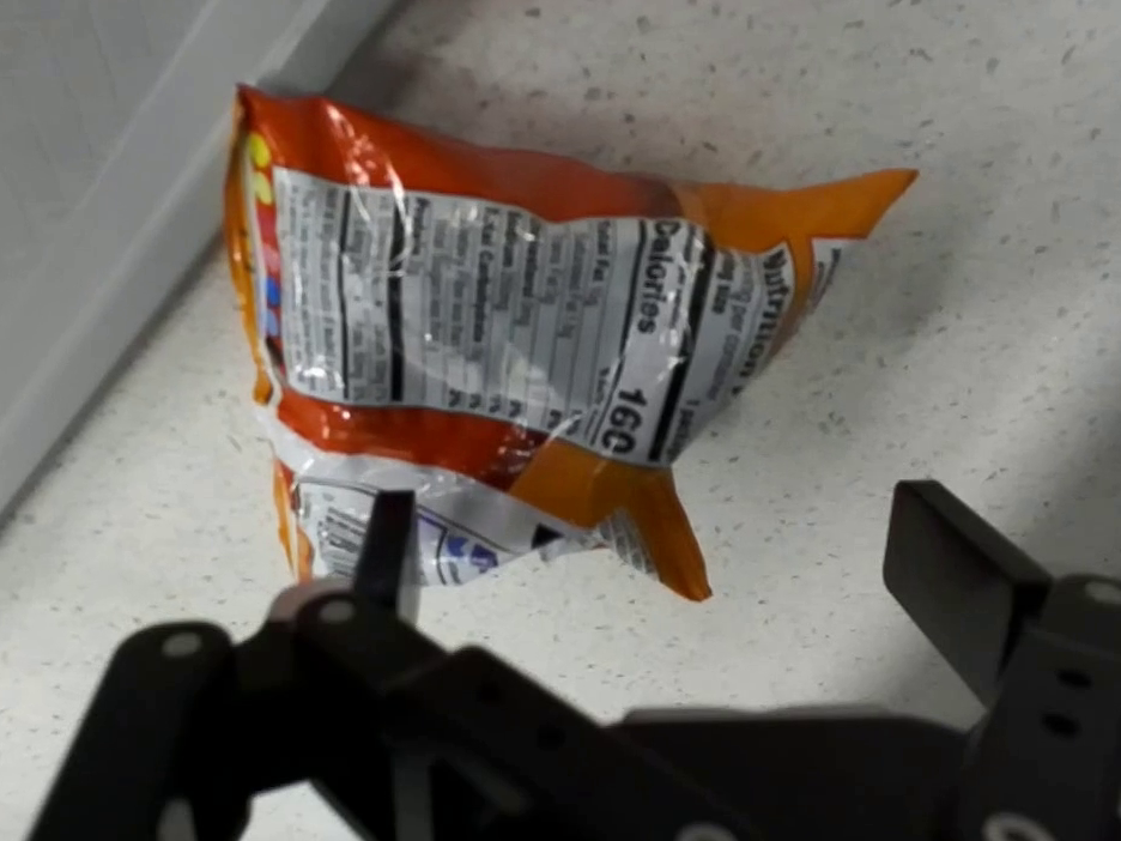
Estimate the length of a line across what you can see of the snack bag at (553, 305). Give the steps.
Real size ≈ 7.1 cm
Opposite edges: (523, 553), (572, 161)
Apparent size = √((572 − 523)² + (553 − 161)²) = 395 px
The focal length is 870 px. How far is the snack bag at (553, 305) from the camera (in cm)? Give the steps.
Depth = focal length × real size / apparent size = 870 × 7.1 / 395 = 15.6 cm
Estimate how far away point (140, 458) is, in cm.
21.9
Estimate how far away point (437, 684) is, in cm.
9.1
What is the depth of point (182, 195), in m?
0.154
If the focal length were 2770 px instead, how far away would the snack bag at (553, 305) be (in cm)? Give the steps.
Depth = focal length × real size / apparent size = 2770 × 7.1 / 395 = 49.8 cm
